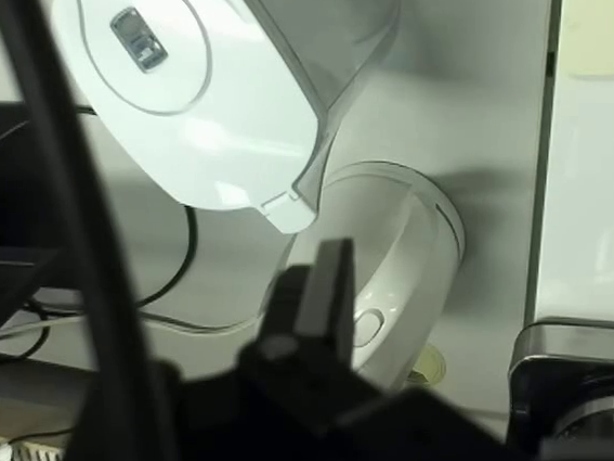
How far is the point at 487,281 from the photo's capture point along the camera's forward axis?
2.588 ft

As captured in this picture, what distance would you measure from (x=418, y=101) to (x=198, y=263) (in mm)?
386

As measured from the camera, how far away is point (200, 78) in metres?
0.473

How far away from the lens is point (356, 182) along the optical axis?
75.5cm

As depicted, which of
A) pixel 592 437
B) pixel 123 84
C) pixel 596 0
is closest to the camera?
pixel 596 0

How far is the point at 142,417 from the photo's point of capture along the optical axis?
9.7 cm

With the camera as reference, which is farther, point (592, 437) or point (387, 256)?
point (387, 256)

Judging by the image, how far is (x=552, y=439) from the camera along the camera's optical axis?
1.897 feet

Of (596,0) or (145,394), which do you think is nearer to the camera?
(145,394)

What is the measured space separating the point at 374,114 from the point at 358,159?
0.180ft

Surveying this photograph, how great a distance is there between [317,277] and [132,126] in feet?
1.316

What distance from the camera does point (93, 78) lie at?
51.0 centimetres

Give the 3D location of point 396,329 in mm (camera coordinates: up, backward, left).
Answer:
(-76, -611, -69)

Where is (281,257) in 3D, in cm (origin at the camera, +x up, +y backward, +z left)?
(-3.0, -92.3, 2.8)

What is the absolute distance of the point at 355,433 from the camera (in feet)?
0.306

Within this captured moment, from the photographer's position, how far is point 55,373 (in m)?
1.114

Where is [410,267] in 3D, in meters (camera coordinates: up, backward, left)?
(-0.029, -0.628, -0.083)

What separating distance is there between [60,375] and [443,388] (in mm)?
516

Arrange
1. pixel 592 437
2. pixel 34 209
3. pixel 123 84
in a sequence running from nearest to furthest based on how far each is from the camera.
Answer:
pixel 123 84, pixel 592 437, pixel 34 209

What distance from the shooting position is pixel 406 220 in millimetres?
678

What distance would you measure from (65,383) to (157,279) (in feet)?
0.649

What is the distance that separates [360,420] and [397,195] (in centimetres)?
63.4

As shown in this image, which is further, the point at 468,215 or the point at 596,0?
the point at 468,215
